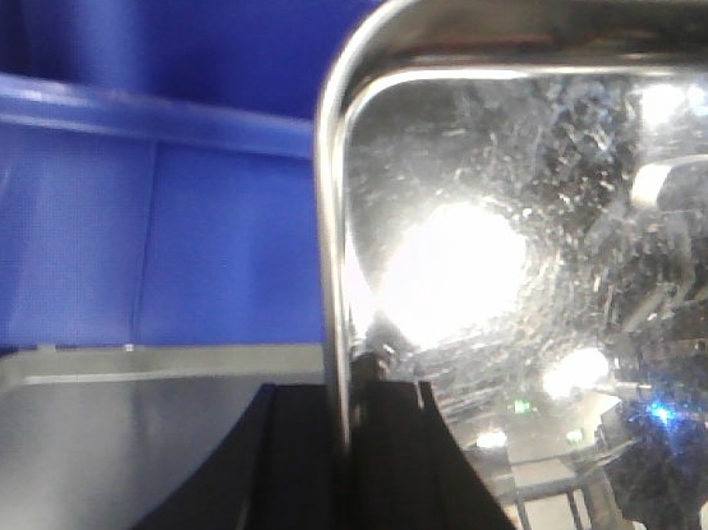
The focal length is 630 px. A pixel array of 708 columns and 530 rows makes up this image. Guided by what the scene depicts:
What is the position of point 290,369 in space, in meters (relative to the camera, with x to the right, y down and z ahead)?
(-0.042, 0.070, 0.422)

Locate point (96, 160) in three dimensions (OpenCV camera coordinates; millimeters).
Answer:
(-119, -49, 288)

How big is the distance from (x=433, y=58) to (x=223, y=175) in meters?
0.184

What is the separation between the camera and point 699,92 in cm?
17.7

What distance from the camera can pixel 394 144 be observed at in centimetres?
15.0

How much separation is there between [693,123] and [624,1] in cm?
5.2

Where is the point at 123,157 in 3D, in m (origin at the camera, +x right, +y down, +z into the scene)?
(-0.108, -0.050, 0.289)

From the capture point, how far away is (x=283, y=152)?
11.93 inches

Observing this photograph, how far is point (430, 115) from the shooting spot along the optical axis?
0.500 feet

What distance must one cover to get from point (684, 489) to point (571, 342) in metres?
0.062

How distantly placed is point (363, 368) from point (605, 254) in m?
0.076

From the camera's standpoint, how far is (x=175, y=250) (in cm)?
33.9

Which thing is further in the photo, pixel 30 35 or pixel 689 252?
pixel 30 35

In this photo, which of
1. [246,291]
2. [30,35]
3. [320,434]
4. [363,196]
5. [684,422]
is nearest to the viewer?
[320,434]

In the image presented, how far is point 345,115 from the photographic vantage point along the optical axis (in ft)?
0.479

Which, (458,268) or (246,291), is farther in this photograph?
(246,291)

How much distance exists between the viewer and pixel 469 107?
15.6 centimetres

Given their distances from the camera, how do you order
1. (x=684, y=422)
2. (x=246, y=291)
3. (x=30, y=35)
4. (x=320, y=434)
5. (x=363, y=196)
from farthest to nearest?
1. (x=30, y=35)
2. (x=246, y=291)
3. (x=684, y=422)
4. (x=363, y=196)
5. (x=320, y=434)

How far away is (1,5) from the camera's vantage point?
46.6 cm

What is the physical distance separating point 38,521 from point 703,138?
1.120 feet

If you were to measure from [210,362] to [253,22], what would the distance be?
32.4 cm

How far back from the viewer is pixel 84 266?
330 millimetres

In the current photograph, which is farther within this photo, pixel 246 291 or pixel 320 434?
pixel 246 291
